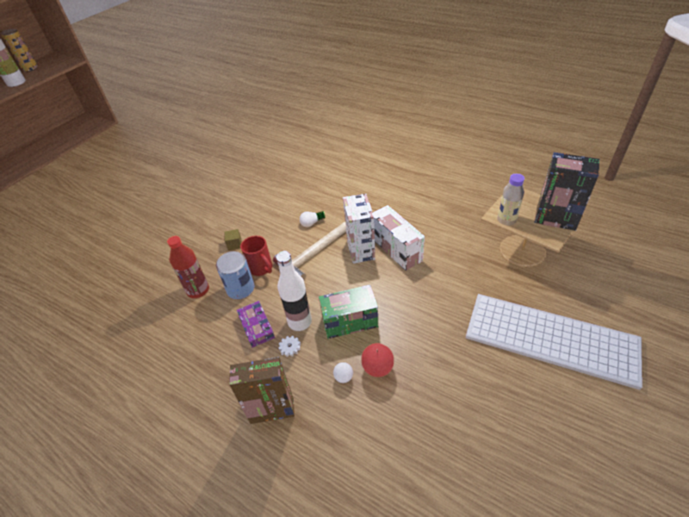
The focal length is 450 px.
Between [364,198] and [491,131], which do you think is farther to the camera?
[491,131]

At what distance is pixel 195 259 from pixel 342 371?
18.38 inches

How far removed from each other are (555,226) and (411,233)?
34.6cm

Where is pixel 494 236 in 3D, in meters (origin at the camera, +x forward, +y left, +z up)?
(1.260, -0.422, 0.062)

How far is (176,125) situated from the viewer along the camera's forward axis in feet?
6.007

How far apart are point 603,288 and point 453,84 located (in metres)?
1.146

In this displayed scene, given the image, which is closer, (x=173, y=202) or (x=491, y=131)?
(x=173, y=202)

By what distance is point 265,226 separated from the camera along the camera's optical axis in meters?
1.363

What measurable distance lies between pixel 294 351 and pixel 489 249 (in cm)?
59.7

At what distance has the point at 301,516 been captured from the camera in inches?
31.90

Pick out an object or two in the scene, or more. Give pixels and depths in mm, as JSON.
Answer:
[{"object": "gear", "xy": [289, 350], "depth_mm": 1041}, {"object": "bottle", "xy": [512, 201], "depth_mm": 1044}, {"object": "keyboard", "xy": [558, 340], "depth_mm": 998}, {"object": "box", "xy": [349, 311], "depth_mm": 1018}]

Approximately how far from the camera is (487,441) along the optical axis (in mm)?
876

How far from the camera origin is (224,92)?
6.571 feet

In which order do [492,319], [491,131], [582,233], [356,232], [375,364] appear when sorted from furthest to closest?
[491,131] → [582,233] → [356,232] → [492,319] → [375,364]

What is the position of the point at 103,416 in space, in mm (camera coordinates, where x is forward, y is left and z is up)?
(973, 522, -343)

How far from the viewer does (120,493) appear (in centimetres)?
86.1

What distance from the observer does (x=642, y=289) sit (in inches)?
43.17

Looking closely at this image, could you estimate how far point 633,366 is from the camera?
3.093ft
